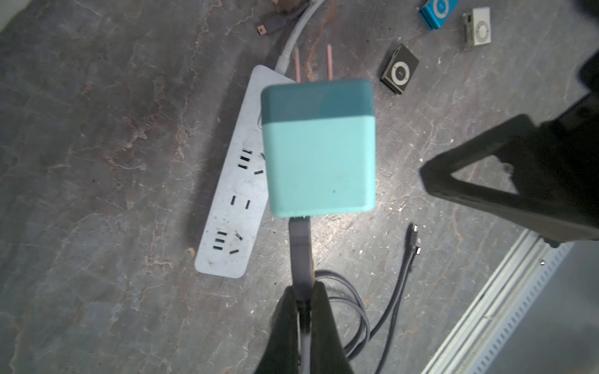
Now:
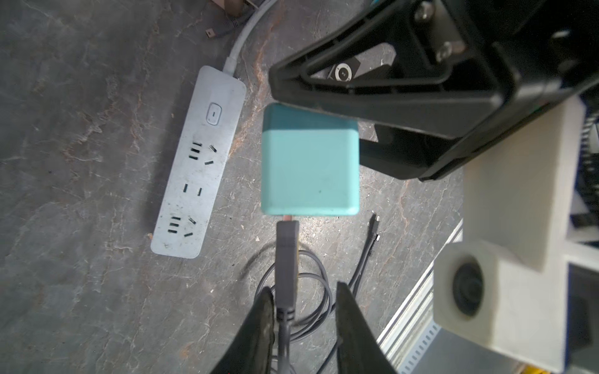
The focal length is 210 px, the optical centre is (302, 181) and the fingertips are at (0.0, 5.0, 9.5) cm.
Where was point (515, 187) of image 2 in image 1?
out of view
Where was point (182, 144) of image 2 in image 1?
[232, 152]
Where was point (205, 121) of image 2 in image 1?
[257, 126]
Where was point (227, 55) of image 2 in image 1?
[279, 54]
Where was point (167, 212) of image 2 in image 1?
[213, 227]
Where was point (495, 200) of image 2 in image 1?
out of view
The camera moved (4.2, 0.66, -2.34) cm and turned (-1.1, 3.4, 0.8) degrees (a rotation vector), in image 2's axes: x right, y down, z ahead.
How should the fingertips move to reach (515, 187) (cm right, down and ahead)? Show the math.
Match in image 1: out of view, so can't triangulate
Estimated depth: about 8.4 cm
Right of the camera = (x - centre x) * depth / focal length = (515 - 302) * 8.4 / 210 = 8.5 cm
Down from the camera = (y - centre y) * depth / focal length = (187 - 181) * 8.4 / 210 = 0.2 cm
Offset = (right, down, depth) - fingertips = (8.5, 0.2, 8.4) - (0.0, 5.0, 9.5) = (8.5, -4.8, -1.1) cm
Between the fingers? no
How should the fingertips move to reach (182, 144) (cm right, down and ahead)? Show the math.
Match in image 1: (232, 152)
Lens distortion: small
Without the rotation = (232, 152) rotated by (1.1, -3.4, -0.8) degrees = (217, 148)
Parallax in x = 217 - 182 = 35 px
Pixels from centre = 217 - 302 = -85 px
Depth = (focal length * move right - pixels from centre * move ahead) / parallax = (210 * 4.2 - (-85) * (-2.34)) / 35 = (882 - 198.9) / 35 = 683.1 / 35 = 19.5 cm
Right of the camera: about -11.2 cm
Down from the camera: about -3.2 cm
Offset = (right, down, depth) - fingertips = (-11.2, -3.2, 19.5) - (0.0, 5.0, 9.5) = (-11.2, -8.2, 10.0) cm
Between the fingers? no
